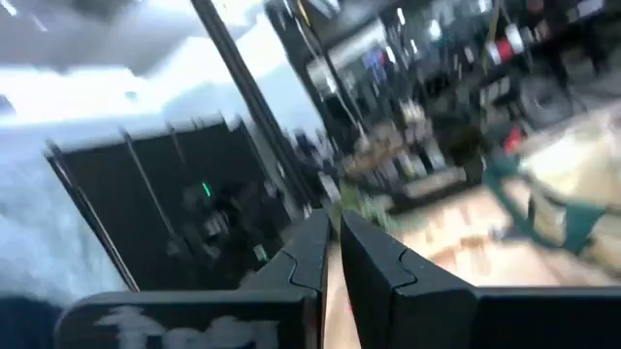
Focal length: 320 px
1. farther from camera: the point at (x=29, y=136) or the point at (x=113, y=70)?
The point at (x=113, y=70) is farther.
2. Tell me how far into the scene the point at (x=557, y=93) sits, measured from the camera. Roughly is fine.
It's 10 feet away.
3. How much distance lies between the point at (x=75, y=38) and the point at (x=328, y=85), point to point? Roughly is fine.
I get 8 feet.
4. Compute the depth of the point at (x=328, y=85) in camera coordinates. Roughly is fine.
Approximately 12 feet.
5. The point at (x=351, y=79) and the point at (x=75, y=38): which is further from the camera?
The point at (x=351, y=79) is the farther one.
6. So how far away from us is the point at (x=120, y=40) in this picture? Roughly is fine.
The camera is 10 feet from the point at (x=120, y=40).
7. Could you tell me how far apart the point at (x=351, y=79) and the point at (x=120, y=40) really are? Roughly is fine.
Close to 8 feet.
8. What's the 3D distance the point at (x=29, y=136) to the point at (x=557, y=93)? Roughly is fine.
The distance is about 15 feet.
